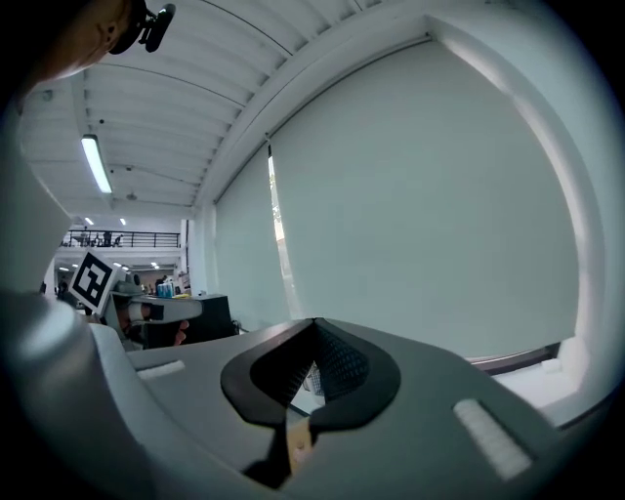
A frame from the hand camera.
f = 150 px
Tell me the distance from the viewpoint to the spot at pixel 185,229.

5.9 m

Tell me the distance from the viewpoint to the spot at pixel 187,194.

2.4 m

Tell me the distance from the viewpoint to the spot at pixel 224,269.

2.0 m

Tell me the distance from the viewpoint to the spot at pixel 400,311.

0.6 m

Tell me the distance from the viewpoint to the spot at pixel 350,125.

0.8 m

Tell me the distance from the viewpoint to the spot at pixel 381,168.

0.7 m

Depth estimate for the spot at pixel 204,166, please.

1.8 m

Measure how far the spot at pixel 185,229 and the spot at pixel 381,168 are from each other.

8.6 m

